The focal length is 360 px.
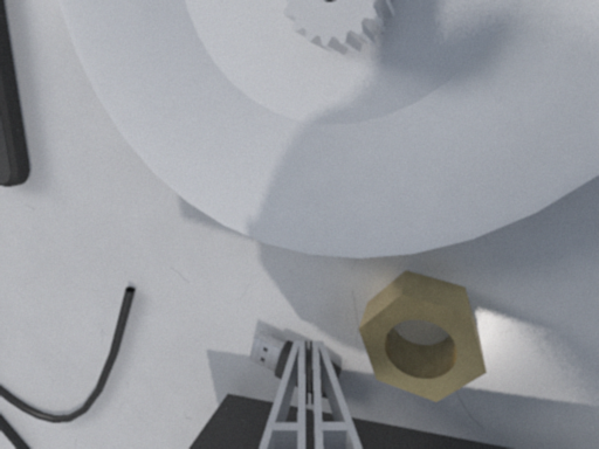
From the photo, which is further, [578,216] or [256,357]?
[256,357]

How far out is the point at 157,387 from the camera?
0.590 ft

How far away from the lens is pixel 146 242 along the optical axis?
152mm

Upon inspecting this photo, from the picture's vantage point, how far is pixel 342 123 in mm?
106

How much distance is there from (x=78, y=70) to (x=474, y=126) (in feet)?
0.463

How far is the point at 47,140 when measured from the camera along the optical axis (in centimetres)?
15.4

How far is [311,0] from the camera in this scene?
0.267 feet

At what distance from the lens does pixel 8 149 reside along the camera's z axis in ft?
0.499

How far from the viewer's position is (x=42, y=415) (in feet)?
0.727

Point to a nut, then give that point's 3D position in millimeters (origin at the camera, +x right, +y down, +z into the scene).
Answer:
(418, 360), at (38, 44, 116)

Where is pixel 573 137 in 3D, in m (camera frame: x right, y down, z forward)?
(0.061, -0.019, 0.080)

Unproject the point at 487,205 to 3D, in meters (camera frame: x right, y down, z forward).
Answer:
(0.047, -0.005, 0.089)

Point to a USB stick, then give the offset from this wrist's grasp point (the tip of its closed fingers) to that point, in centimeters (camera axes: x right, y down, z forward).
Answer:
(277, 357), offset (-1.2, 0.8, 1.6)

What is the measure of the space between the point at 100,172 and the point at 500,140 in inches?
5.75

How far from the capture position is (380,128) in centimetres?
10.1

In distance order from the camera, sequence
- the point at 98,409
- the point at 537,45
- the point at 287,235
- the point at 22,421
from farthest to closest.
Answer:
the point at 22,421 > the point at 98,409 > the point at 287,235 > the point at 537,45

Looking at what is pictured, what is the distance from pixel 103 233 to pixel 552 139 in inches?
6.56

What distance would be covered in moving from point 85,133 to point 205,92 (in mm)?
65

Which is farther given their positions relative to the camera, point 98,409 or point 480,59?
point 98,409
